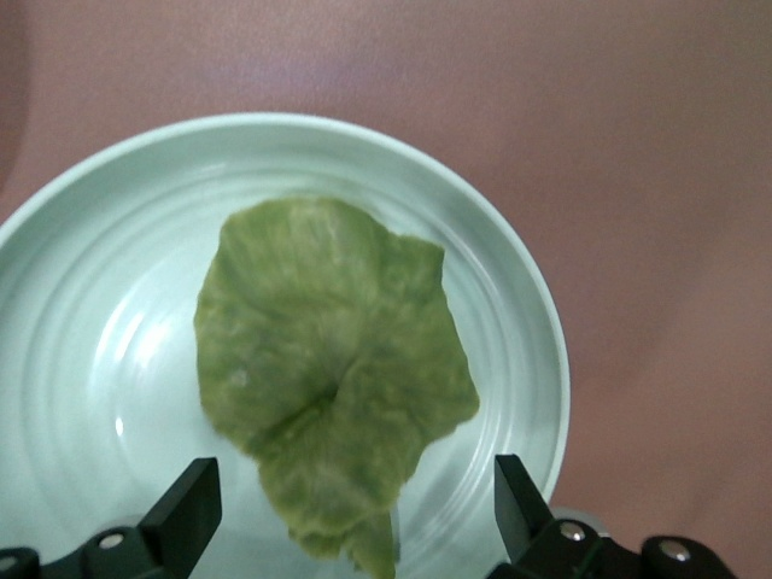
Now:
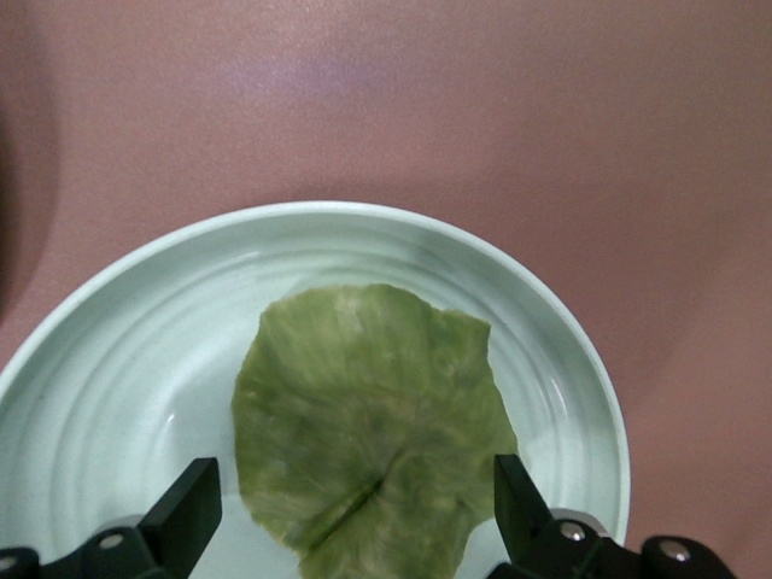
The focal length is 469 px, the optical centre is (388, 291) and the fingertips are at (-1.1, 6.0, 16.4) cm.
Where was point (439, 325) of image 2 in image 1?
[394, 247]
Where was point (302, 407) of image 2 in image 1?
[259, 320]
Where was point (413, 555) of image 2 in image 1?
[363, 459]
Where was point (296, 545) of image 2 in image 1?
[255, 453]
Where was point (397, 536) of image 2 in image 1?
[348, 440]
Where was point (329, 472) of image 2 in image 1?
[286, 381]
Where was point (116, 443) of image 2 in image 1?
[86, 350]
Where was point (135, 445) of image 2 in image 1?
[104, 354]
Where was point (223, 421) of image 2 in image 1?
[186, 335]
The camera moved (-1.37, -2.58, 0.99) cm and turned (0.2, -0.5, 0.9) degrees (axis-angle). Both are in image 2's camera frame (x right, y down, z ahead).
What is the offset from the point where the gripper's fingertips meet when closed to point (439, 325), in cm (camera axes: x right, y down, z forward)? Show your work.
Same point in image 1: (394, 247)
Lens distortion: small
With the camera's turn undone = (394, 247) rotated by (-0.2, 0.5, -0.9) degrees = (397, 249)
Shift in y = 249 − 325 = -76 px
Pixels from centre = 249 − 291 = -42 px
Depth = (focal length × move down − pixels from centre × move ahead) ÷ shift = (469 × (-2.58) − (-42) × 0.99) ÷ (-76) = (-1210.02 − (-41.58)) ÷ (-76) = -1168.44 ÷ (-76) = 15.4 cm
Right of the camera = (x − centre x) × depth ÷ focal length = (439 − 388) × 15.4 ÷ 469 = 1.7 cm
Down from the camera = (y − centre y) × depth ÷ focal length = (325 − 291) × 15.4 ÷ 469 = 1.1 cm
Offset = (right, down, depth) − fingertips = (1.7, 1.1, 15.4) − (-1.1, 6.0, 16.4) = (2.8, -4.9, -1.0) cm
Between the fingers? no
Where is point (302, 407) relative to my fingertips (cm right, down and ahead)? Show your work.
Same point in image 1: (259, 320)
Lens distortion: small
With the camera's turn undone = (259, 320) rotated by (-0.2, 0.5, -0.9) degrees = (264, 324)
Shift in y = 324 − 407 = -83 px
Pixels from centre = 324 − 291 = 33 px
Depth = (focal length × move down − pixels from centre × move ahead) ÷ shift = (469 × (-2.58) − 33 × 0.99) ÷ (-83) = (-1210.02 − 32.67) ÷ (-83) = -1242.69 ÷ (-83) = 15.0 cm
Right of the camera = (x − centre x) × depth ÷ focal length = (302 − 388) × 15.0 ÷ 469 = -2.8 cm
Down from the camera = (y − centre y) × depth ÷ focal length = (407 − 291) × 15.0 ÷ 469 = 3.7 cm
Offset = (right, down, depth) − fingertips = (-2.8, 3.7, 15.0) − (-1.1, 6.0, 16.4) = (-1.7, -2.3, -1.4) cm
Between the fingers? no
